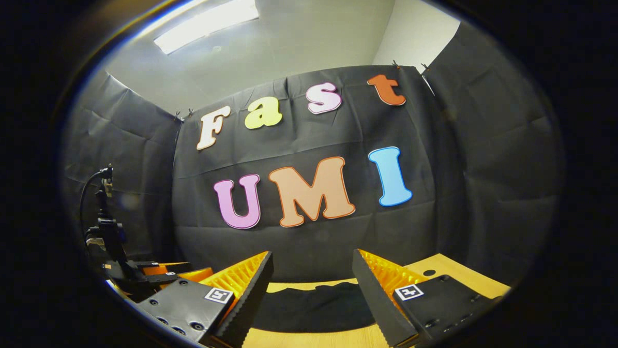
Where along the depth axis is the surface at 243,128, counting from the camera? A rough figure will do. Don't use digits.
Nine hundred five millimetres
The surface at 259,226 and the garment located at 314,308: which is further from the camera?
The surface at 259,226
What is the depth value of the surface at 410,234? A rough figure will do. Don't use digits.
Six hundred thirty-seven millimetres
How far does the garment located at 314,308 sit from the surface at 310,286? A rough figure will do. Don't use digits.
Two hundred nine millimetres
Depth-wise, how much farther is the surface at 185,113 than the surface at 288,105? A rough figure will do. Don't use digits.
Two hundred seventy millimetres
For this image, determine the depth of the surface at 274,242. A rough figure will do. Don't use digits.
Seven hundred twenty-two millimetres
